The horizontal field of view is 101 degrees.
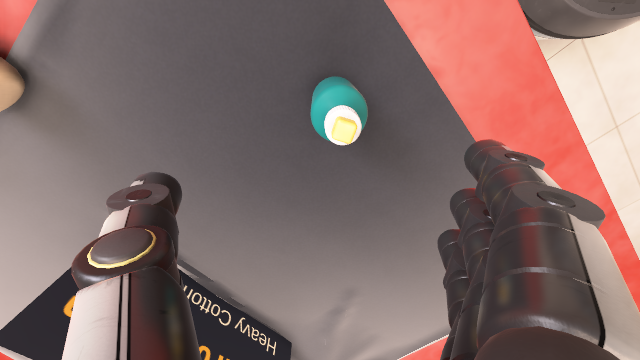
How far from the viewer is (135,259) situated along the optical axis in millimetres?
87

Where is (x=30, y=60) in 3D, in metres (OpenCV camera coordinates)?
(-0.309, -0.128, 0.284)

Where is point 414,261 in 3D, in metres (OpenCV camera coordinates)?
(0.149, 0.129, 0.420)

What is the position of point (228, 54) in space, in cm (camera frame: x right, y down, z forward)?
(-9.8, -13.5, 28.6)

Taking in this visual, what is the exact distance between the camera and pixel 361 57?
28.8 centimetres

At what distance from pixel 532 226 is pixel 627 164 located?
67.93 inches

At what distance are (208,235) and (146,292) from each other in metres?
0.341

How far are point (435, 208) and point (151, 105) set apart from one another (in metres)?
0.387

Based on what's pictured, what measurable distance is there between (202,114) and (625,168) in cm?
174.7

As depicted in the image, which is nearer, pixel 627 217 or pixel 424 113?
pixel 424 113

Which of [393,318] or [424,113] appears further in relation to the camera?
[393,318]

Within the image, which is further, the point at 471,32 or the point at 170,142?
the point at 170,142

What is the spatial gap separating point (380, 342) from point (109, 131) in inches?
21.96

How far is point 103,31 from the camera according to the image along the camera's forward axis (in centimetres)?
27.5

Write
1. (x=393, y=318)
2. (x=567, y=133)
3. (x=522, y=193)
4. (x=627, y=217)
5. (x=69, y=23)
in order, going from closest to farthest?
(x=522, y=193) → (x=69, y=23) → (x=567, y=133) → (x=393, y=318) → (x=627, y=217)

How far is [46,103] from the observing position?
30.7 centimetres

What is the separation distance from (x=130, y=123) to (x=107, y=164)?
0.231ft

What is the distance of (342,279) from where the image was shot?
1.432 ft

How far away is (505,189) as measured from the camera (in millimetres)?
97

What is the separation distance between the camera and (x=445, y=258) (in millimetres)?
158

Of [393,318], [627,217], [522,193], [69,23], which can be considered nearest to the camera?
[522,193]

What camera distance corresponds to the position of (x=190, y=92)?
0.303 metres

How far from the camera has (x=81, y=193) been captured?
36.0cm
